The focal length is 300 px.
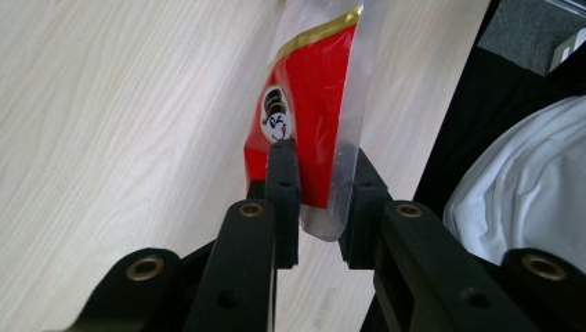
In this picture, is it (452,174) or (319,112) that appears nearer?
(319,112)

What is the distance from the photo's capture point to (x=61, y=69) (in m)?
0.31

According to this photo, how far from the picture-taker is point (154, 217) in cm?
28.7

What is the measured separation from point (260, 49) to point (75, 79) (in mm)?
193

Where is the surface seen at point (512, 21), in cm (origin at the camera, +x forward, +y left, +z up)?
(102.6, -75.5, 49.9)

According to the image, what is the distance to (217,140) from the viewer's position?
0.991ft

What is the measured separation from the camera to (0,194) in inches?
11.18

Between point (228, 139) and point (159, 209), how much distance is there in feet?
0.31

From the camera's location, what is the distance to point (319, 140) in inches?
3.67

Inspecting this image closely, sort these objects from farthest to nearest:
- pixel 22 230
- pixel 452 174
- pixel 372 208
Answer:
pixel 452 174 → pixel 22 230 → pixel 372 208

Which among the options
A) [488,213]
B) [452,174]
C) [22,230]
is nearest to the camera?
[22,230]

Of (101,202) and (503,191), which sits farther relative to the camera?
(503,191)

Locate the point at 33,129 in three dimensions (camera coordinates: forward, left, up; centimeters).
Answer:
(29.6, 25.8, 3.7)

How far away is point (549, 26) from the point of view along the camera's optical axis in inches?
40.54

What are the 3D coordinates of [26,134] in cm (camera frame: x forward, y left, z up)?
(29.5, 26.3, 3.1)

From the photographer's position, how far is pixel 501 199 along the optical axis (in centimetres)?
34.0

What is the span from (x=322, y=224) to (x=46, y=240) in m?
0.31

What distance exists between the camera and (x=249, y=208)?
0.08 metres

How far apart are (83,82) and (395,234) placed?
352 mm

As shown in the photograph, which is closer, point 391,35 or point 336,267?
point 336,267

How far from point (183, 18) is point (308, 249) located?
0.909ft

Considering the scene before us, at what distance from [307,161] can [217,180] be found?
21.2 cm

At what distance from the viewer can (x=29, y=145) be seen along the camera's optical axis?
29.3 centimetres
